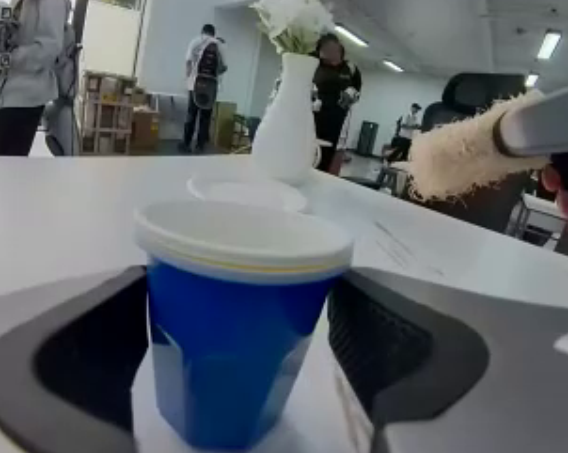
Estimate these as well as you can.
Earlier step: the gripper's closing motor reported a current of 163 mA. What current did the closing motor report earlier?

163 mA

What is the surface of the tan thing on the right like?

It looks rough and fibrous, with loose strands sticking out along its edges.

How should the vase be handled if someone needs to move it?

Hold it steadily around its body and keep it upright so the flowers don't spill out or tip it over.

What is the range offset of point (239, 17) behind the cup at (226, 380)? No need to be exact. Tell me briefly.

3917 millimeters farther.

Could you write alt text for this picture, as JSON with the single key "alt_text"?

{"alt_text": "A blue cup with a white rim between two dark gripper jaws at a white table, with a white vase of flowers and people in the background."}

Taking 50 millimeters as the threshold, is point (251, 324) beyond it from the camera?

Yes.

